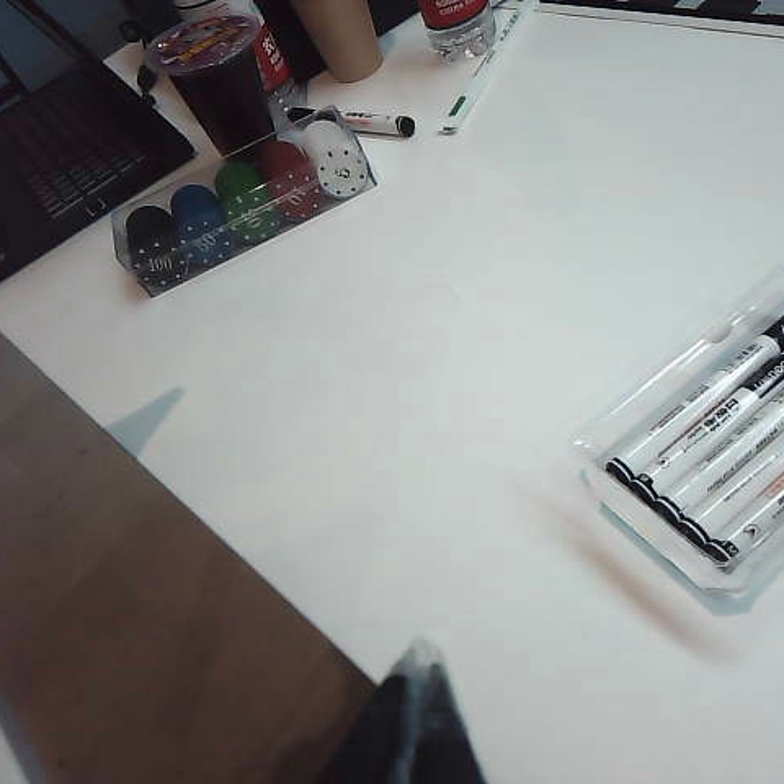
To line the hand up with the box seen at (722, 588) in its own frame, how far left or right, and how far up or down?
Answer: 4.1 inches right / 6.0 inches down
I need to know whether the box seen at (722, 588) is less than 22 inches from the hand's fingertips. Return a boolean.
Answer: True
